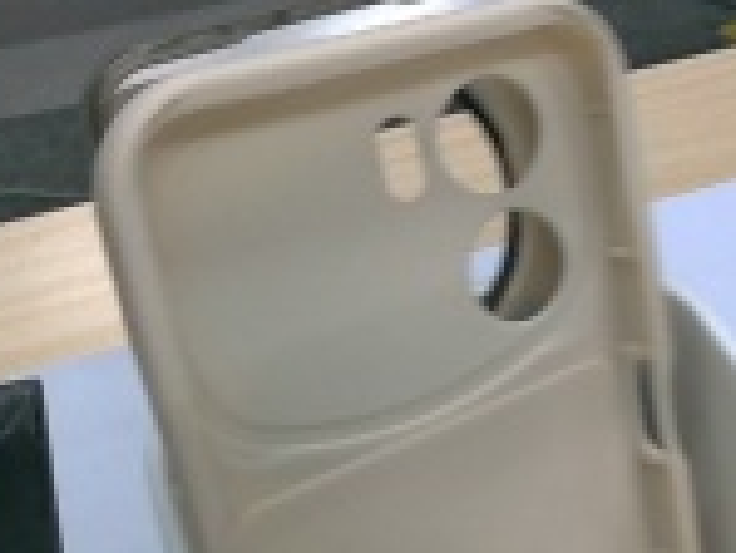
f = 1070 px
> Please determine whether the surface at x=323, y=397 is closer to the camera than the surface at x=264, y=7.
Yes.
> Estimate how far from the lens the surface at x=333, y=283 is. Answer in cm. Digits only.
15.5
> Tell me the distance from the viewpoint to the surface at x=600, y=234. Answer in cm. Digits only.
17.2
